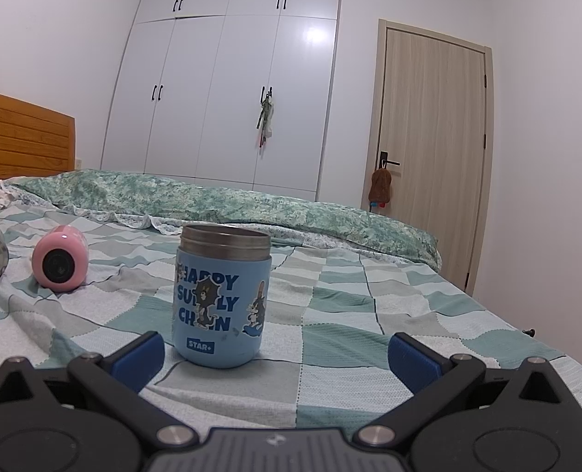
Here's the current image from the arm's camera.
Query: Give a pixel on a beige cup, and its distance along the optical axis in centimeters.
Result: no beige cup in this image
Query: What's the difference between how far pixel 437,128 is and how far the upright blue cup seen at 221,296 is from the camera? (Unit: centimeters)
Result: 192.9
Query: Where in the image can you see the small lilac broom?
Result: can't see any small lilac broom
